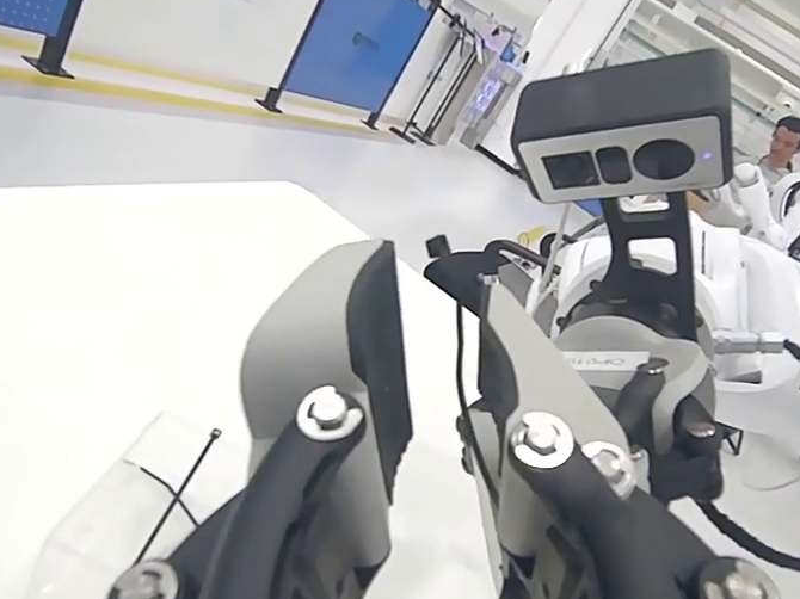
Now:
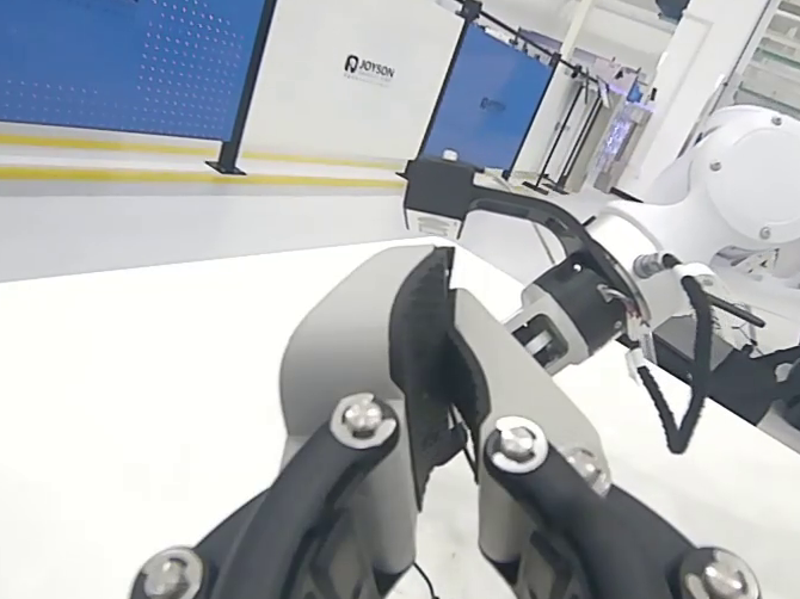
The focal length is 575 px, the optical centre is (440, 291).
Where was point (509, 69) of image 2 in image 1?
[386, 7]
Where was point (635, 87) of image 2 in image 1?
[509, 47]
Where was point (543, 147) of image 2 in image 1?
[414, 94]
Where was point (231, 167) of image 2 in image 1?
[55, 68]
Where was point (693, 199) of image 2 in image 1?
moved
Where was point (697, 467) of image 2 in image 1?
hidden
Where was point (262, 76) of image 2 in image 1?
out of view
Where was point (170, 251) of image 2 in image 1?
out of view
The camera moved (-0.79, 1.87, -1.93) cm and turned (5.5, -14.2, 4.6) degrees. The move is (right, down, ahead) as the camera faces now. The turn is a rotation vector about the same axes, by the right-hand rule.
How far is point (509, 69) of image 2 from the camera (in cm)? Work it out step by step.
Same point in image 1: (386, 7)
Lens distortion: small
With the camera's turn undone = (386, 7) rotated by (-5.5, 14.2, -4.6) degrees = (509, 72)
Disparity in y = 72 - 69 = 3 px, too small to triangulate
Depth by eye: about 380.6 cm
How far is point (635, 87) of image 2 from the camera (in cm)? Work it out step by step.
Same point in image 1: (509, 47)
Lens distortion: small
With the camera's turn undone = (509, 47) rotated by (-5.5, 14.2, -4.6) degrees = (637, 87)
Disparity in x = 637 - 635 = 2 px, too small to triangulate
Depth by eye: about 463.9 cm
